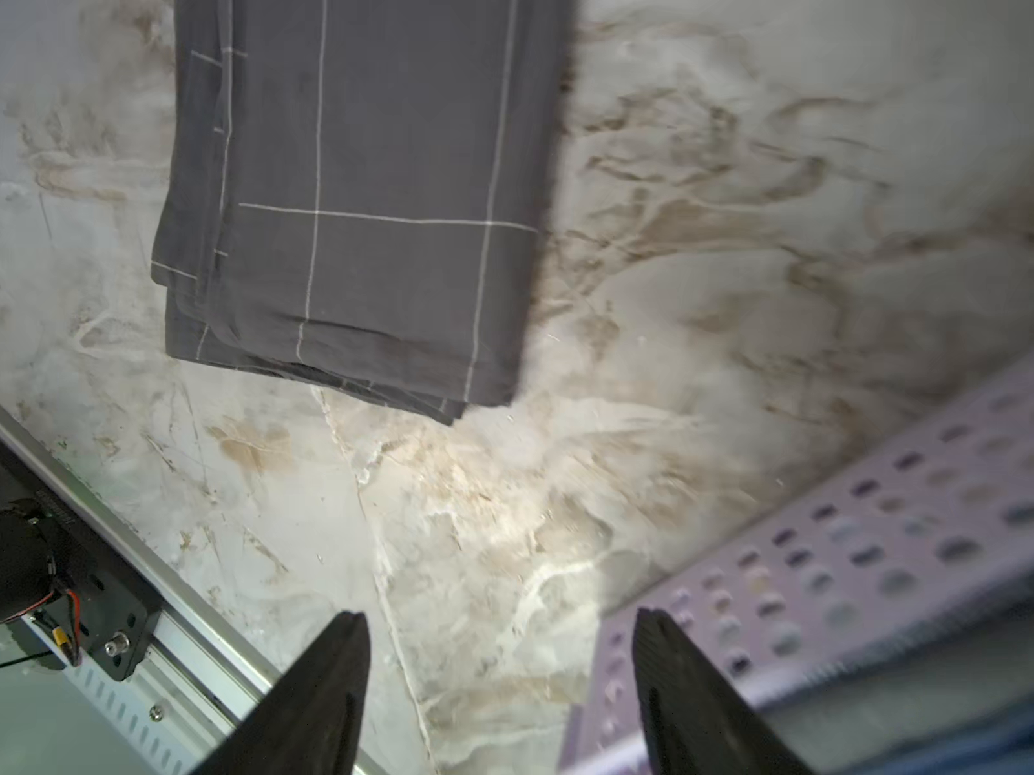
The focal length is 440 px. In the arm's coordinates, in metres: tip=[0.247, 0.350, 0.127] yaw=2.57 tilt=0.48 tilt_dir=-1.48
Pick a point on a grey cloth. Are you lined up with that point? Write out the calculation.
Grey cloth: at (346, 240)
Where the gripper would land: (578, 487)
Error right in the image ≈ -0.106 m
Error up in the image ≈ 0.103 m
Image right, in the arm's axes = (cos(yaw), sin(yaw)) = (cos(2.57), sin(2.57)) = (-0.841, 0.541)
Image up, in the arm's axes = (-sin(yaw), cos(yaw)) = (-0.541, -0.841)
Move = error right * image right + error up * image up = -0.106 * (-0.841, 0.541) + 0.103 * (-0.541, -0.841) = (0.033, -0.144) m
Target = tip + move = (0.247, 0.350) + (0.033, -0.144) = (0.280, 0.206) m
Length of the move = sqrt(0.033^2 + (-0.144)^2) = 0.148 m
Lined up (within 0.02 m)? 0.148 >= 0.02, so no
